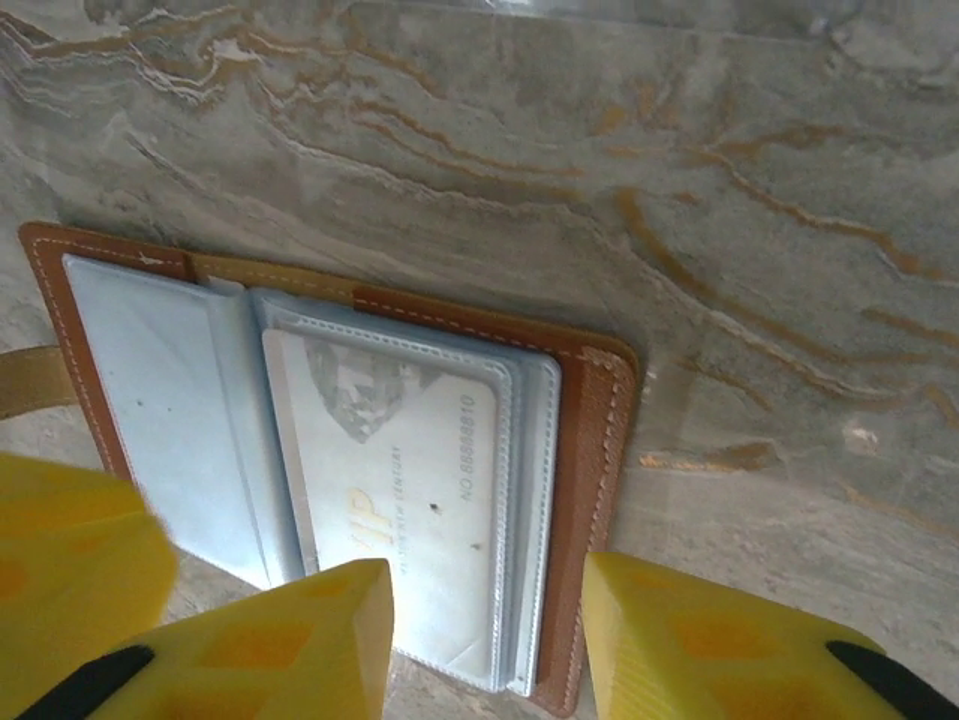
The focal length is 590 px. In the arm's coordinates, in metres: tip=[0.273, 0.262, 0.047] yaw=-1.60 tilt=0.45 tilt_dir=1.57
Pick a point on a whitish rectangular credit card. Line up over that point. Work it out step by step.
Whitish rectangular credit card: pixel (387, 435)
Where the gripper would land: (541, 493)
Error right in the picture ≈ -0.033 m
Error up in the picture ≈ 0.005 m
Picture right, in the arm's axes = (cos(yaw), sin(yaw)) = (cos(-1.60), sin(-1.60)) = (-0.029, -1.000)
Picture up, in the arm's axes = (-sin(yaw), cos(yaw)) = (1.000, -0.029)
Move = error right × picture right + error up × picture up = -0.033 × (-0.029, -1.000) + 0.005 × (1.000, -0.029) = (0.006, 0.033) m
Target = tip + move = (0.273, 0.262) + (0.006, 0.033) = (0.279, 0.295) m
Length of the move = √(0.006² + 0.033²) = 0.034 m
Lined up to begin with (within 0.02 m)? 0.034 ≥ 0.02, so no
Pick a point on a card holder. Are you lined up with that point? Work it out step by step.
Card holder: pixel (601, 366)
Where the gripper would land: (541, 493)
Error right in the picture ≈ 0.008 m
Error up in the picture ≈ 0.026 m
Picture right, in the arm's axes = (cos(yaw), sin(yaw)) = (cos(-1.60), sin(-1.60)) = (-0.029, -1.000)
Picture up, in the arm's axes = (-sin(yaw), cos(yaw)) = (1.000, -0.029)
Move = error right × picture right + error up × picture up = 0.008 × (-0.029, -1.000) + 0.026 × (1.000, -0.029) = (0.026, -0.009) m
Target = tip + move = (0.273, 0.262) + (0.026, -0.009) = (0.299, 0.253) m
Length of the move = √(0.026² + (-0.009)²) = 0.028 m
Lined up (within 0.02 m)? 0.028 ≥ 0.02, so no
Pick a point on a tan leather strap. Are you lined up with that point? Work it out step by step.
Tan leather strap: pixel (35, 381)
Where the gripper would land: (541, 493)
Error right in the picture ≈ -0.156 m
Error up in the picture ≈ -0.006 m (measured parallel to the ground, though from here the point appears above the landing spot)
Picture right, in the arm's axes = (cos(yaw), sin(yaw)) = (cos(-1.60), sin(-1.60)) = (-0.029, -1.000)
Picture up, in the arm's axes = (-sin(yaw), cos(yaw)) = (1.000, -0.029)
Move = error right × picture right + error up × picture up = -0.156 × (-0.029, -1.000) + (-0.006) × (1.000, -0.029) = (-0.001, 0.156) m
Target = tip + move = (0.273, 0.262) + (-0.001, 0.156) = (0.272, 0.418) m
Length of the move = √((-0.001)² + 0.156²) = 0.156 m
Lined up (within 0.02 m)? 0.156 ≥ 0.02, so no
